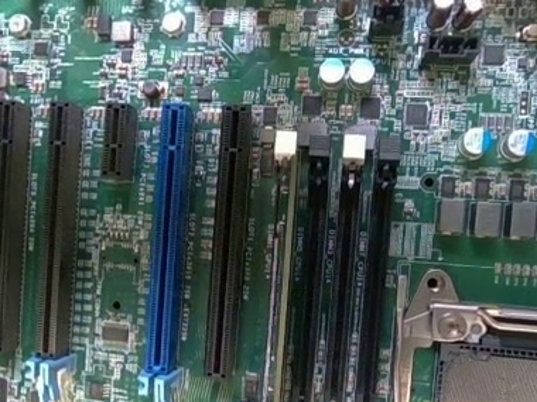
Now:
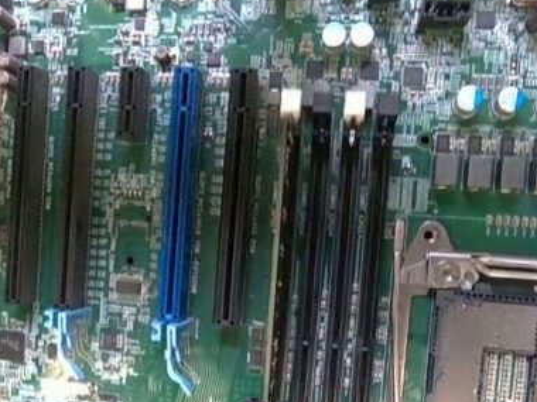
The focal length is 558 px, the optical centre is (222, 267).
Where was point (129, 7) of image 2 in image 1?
[115, 38]
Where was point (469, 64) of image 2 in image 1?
[476, 102]
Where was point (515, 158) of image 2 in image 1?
[525, 204]
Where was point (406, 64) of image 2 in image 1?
[409, 101]
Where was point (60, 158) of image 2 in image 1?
[42, 197]
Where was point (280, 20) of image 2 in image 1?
[275, 53]
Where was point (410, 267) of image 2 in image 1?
[413, 318]
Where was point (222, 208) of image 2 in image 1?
[213, 251]
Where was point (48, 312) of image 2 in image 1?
[30, 362]
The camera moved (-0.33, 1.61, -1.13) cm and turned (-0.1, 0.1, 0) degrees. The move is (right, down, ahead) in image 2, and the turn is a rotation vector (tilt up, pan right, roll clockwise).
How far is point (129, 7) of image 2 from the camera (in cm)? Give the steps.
Match in image 1: (115, 38)
Lens distortion: small
Corrected for the turn = (115, 38) rotated by (0.1, -0.1, 0) degrees = (114, 37)
Shift in y = 37 - 7 = 30 px
Pixels from centre = 37 - 267 = -230 px
Depth = (focal length * move down - pixels from centre * move ahead) / shift = (558 * 1.61 - (-230) * (-1.13)) / 30 = (898.38 - 259.9) / 30 = 638.48 / 30 = 21.3 cm
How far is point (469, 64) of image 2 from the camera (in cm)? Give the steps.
Match in image 1: (476, 102)
Lens distortion: small
Corrected for the turn = (476, 102) rotated by (0.1, -0.1, 0) degrees = (475, 101)
Shift in y = 101 - 64 = 37 px
Pixels from centre = 101 - 267 = -166 px
Depth = (focal length * move down - pixels from centre * move ahead) / shift = (558 * 1.61 - (-166) * (-1.13)) / 37 = (898.38 - 187.58) / 37 = 710.8 / 37 = 19.2 cm
